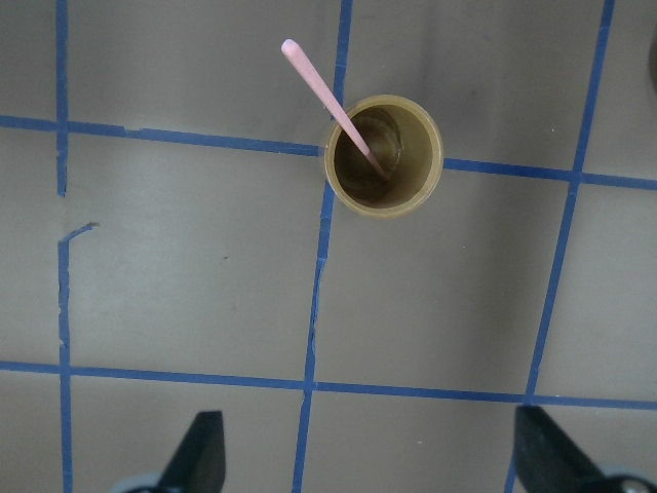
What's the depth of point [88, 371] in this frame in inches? Around 18.6 inches
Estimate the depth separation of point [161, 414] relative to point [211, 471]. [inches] Around 14.1 inches
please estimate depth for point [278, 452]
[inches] Around 19.8 inches
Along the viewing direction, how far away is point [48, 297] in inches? Around 17.9 inches
